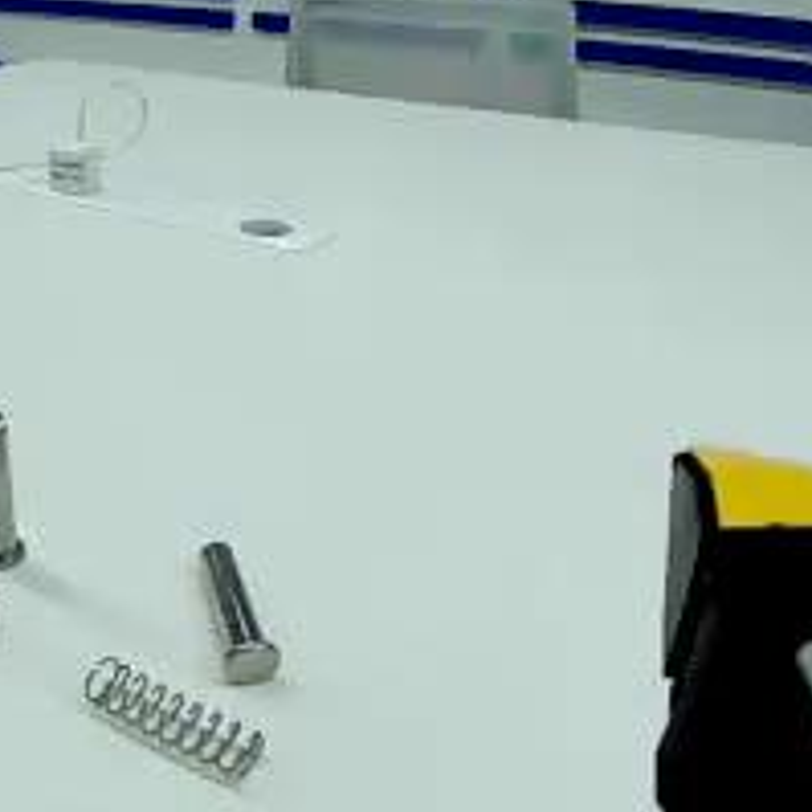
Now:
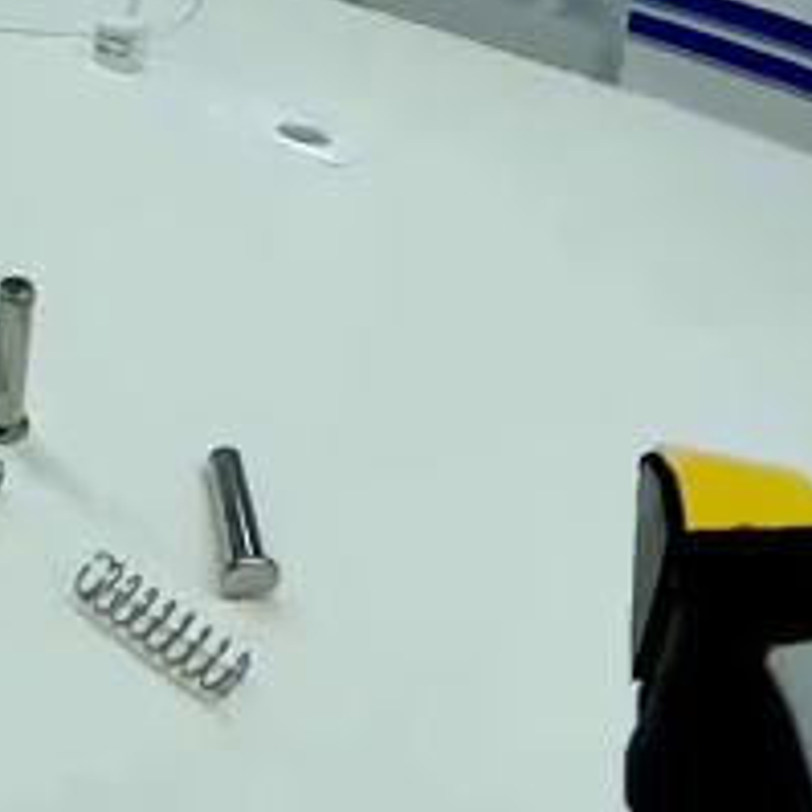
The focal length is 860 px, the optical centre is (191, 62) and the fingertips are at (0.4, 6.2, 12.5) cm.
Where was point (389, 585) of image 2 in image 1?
[393, 647]
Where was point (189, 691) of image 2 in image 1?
[206, 776]
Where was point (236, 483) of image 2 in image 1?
[228, 575]
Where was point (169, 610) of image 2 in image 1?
[178, 703]
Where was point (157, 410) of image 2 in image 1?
[145, 517]
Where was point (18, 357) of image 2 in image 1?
[1, 485]
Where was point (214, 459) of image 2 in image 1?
[205, 554]
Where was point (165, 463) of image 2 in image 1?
[162, 563]
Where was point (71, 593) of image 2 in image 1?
[81, 700]
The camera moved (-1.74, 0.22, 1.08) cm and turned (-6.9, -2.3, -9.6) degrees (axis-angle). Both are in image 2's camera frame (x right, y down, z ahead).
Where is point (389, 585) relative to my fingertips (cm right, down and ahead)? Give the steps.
Match in image 1: (393, 647)
Lens distortion: too large to triangulate
Depth ≈ 22.1 cm
Right of the camera ≈ 6.0 cm
Down from the camera ≈ 15.9 cm
Offset = (right, down, depth) - fingertips = (6.0, 15.9, 22.1) - (0.4, 6.2, 12.5) = (5.6, 9.7, 9.6) cm
If I closed now, would that point be between the fingertips? no
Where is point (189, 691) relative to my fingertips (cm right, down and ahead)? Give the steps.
Match in image 1: (206, 776)
Lens distortion: too large to triangulate
Depth ≈ 17.6 cm
Right of the camera ≈ 0.0 cm
Down from the camera ≈ 16.0 cm
Offset = (right, down, depth) - fingertips = (0.0, 16.0, 17.6) - (0.4, 6.2, 12.5) = (-0.4, 9.8, 5.1) cm
If I closed now, would that point be between the fingertips? no
